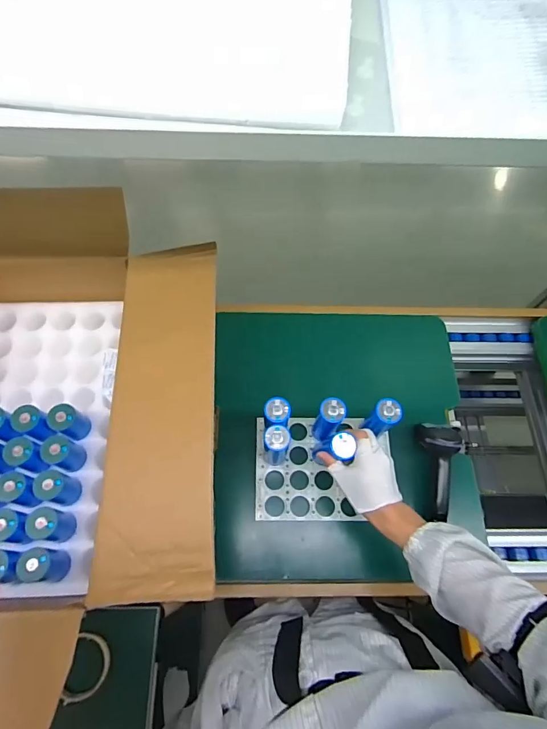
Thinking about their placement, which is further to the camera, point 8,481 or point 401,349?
point 401,349

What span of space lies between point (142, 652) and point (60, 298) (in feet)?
2.03

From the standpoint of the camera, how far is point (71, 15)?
397mm

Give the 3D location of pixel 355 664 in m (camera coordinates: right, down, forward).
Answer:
(0.091, 0.335, 0.455)

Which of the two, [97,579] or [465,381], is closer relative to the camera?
[97,579]

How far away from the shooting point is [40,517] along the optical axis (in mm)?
526

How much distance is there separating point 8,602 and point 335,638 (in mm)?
401

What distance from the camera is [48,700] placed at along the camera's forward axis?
0.40 m

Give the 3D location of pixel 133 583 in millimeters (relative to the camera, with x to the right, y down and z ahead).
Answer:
(-153, 239, 445)

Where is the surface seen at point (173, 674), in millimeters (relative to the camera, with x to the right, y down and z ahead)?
(-217, 673, 886)

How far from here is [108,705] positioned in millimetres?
619

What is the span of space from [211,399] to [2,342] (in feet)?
1.47

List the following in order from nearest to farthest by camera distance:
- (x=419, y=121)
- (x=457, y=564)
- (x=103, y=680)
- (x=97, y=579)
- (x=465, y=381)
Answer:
(x=419, y=121)
(x=97, y=579)
(x=457, y=564)
(x=103, y=680)
(x=465, y=381)

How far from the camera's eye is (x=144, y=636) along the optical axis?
0.66 metres

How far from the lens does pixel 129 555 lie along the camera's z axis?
1.495 feet

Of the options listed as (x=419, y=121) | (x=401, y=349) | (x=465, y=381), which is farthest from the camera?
(x=465, y=381)

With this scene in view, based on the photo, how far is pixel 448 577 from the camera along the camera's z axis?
49.8cm

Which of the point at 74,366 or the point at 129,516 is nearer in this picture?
the point at 129,516

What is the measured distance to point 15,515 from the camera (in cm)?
53.1

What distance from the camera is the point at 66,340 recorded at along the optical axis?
2.309 ft

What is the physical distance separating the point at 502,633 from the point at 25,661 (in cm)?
48.9

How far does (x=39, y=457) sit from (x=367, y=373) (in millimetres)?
675

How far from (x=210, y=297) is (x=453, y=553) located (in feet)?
1.51
